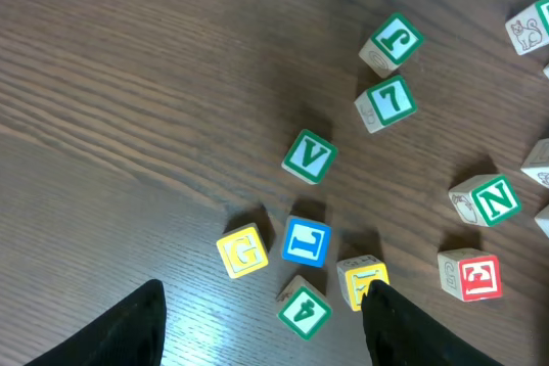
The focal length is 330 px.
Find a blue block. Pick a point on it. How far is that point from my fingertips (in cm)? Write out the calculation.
Where the fingertips would meet: at (258, 300), depth: about 9.5 cm
Blue block: at (306, 242), depth: about 23.9 cm
Forward = object depth - fingertip depth = 23.9 - 9.5 = 14.4 cm
Right of the fingertips: about 3.3 cm
Down from the fingertips: about 1.0 cm
Distance = sqrt(forward^2 + right^2 + down^2) = sqrt(14.4^2 + 3.3^2 + 1.0^2) = 14.8 cm
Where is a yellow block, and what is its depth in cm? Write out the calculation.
Position in the image: (240, 246)
Edges: (234, 231), (251, 272)
Size in pixels = sqrt((251 - 234)^2 + (272 - 231)^2) = 44 px
Physical size: about 3.2 cm
Depth = focal length * physical size / size in pixels = 330 * 3.2 / 44 = 24.0 cm
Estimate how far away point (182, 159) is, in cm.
27.1
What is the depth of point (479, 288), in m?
0.24
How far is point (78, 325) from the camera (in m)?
0.27
